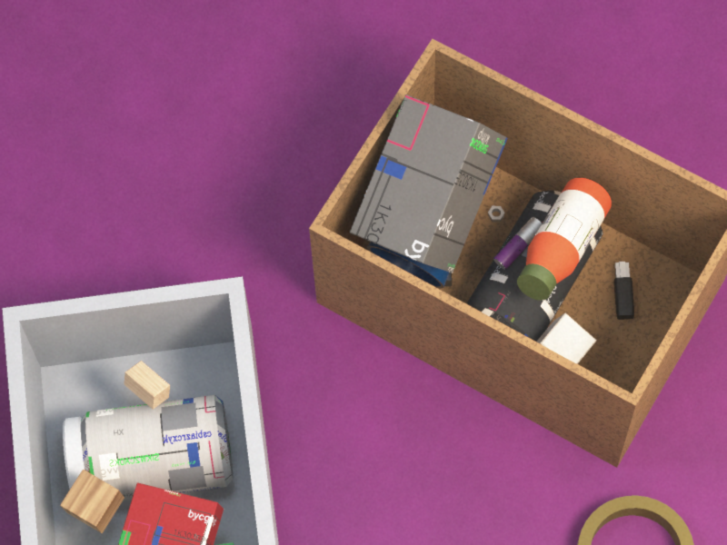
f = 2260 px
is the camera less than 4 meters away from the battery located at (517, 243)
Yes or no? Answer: Yes.
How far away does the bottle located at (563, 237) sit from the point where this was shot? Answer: 1.87 meters.
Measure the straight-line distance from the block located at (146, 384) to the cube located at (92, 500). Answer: 0.11 meters.
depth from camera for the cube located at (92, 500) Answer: 1.82 meters.
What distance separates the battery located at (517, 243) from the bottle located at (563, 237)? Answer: 0.06 meters.
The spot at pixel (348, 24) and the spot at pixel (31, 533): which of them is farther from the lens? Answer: The spot at pixel (348, 24).
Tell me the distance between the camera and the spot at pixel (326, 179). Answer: 2.03 meters.
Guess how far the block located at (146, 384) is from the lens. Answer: 1.87 meters.
